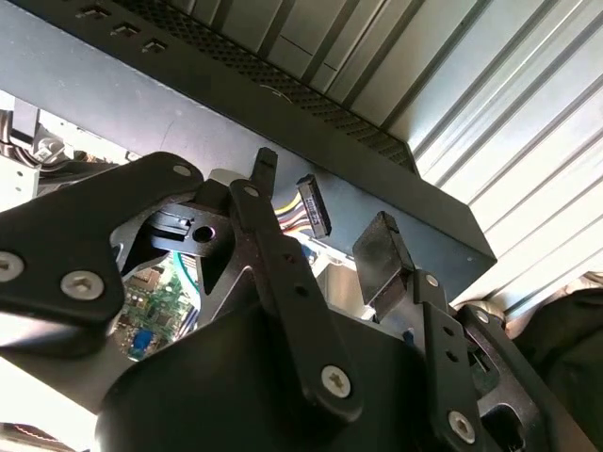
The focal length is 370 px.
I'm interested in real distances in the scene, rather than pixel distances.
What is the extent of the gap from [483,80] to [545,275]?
0.814ft

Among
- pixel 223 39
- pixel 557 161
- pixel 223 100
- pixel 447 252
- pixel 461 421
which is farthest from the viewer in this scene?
pixel 557 161

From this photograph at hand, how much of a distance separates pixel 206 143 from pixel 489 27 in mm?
242

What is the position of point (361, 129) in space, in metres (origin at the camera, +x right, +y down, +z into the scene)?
(0.049, -0.075, 0.297)

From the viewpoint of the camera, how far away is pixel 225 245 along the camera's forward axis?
107 millimetres

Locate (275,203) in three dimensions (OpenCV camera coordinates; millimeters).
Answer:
(-11, -9, 166)

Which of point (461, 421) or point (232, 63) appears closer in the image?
point (461, 421)

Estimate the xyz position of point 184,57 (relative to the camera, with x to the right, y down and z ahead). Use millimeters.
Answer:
(-51, -73, 162)

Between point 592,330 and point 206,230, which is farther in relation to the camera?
point 592,330

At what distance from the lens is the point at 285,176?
0.521 ft

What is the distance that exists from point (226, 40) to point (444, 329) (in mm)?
268

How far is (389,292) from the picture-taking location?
123 mm

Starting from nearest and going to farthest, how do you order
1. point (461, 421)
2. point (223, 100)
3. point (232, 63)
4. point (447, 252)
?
1. point (461, 421)
2. point (223, 100)
3. point (447, 252)
4. point (232, 63)

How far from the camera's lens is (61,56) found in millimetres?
134

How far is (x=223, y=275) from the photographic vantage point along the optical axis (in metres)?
0.10

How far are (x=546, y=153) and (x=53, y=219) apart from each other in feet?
1.24

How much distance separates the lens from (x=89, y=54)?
0.13 meters

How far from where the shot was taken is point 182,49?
0.17 metres

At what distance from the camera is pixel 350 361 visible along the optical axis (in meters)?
0.07

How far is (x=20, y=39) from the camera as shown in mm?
131

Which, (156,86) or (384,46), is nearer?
(156,86)

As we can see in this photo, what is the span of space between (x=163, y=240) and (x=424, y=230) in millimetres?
119

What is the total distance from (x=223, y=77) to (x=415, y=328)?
0.13 meters
